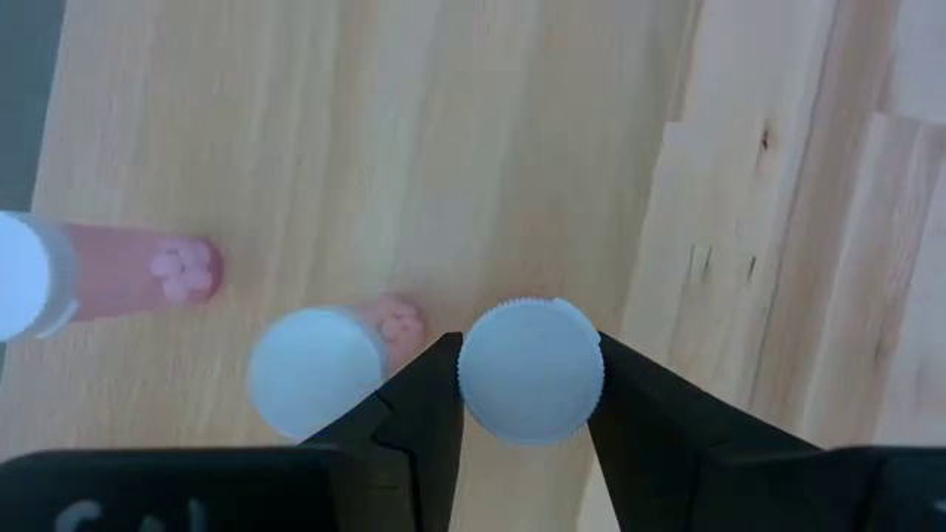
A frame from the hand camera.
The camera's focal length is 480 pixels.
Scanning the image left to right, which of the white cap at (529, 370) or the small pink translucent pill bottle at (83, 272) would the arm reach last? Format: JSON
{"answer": "the white cap"}
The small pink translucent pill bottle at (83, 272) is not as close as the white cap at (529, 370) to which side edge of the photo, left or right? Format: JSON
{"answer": "right"}
